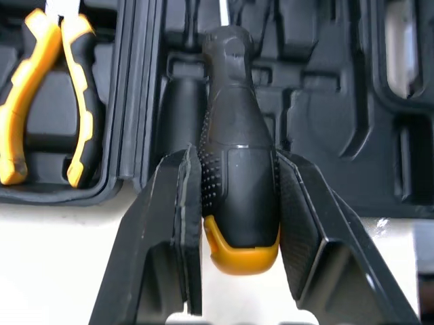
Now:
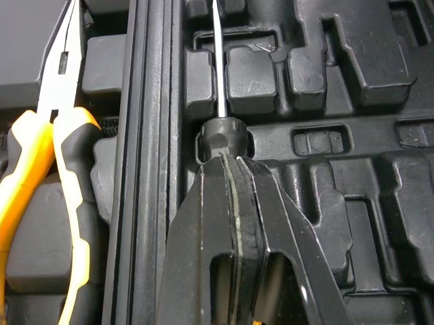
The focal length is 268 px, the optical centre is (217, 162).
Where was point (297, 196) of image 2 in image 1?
hidden
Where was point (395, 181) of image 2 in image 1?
[289, 105]
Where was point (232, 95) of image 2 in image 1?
[198, 30]
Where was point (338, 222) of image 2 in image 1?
hidden
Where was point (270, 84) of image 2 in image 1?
hidden
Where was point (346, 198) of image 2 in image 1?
[261, 111]
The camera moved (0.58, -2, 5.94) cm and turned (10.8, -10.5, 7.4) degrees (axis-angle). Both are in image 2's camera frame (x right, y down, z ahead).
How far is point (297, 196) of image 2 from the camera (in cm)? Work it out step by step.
In image 1: hidden, so can't triangulate
Estimated depth ≈ 10.2 cm
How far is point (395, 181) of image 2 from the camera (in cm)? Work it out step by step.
In image 1: (289, 105)
Lens distortion: small
With the camera's turn undone = (289, 105) rotated by (-10.8, 10.5, -7.4) degrees = (337, 142)
Parallax in x = 337 - 395 = -58 px
Pixels from centre = 337 - 217 = 120 px
Depth = (focal length · move right - pixels from centre · move ahead) / parallax = (268 · 0.58 - 120 · 5.94) / (-58) = (155.44 - 712.8) / (-58) = -557.36 / (-58) = 9.6 cm
